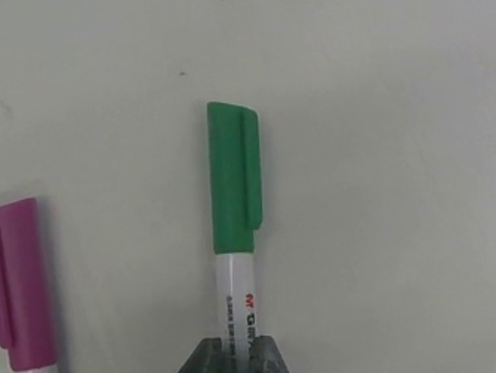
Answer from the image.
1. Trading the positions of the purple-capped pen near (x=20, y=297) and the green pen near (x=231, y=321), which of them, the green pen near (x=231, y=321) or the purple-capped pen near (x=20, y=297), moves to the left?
the green pen
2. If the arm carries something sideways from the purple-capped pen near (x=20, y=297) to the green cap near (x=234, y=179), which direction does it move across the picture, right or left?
right
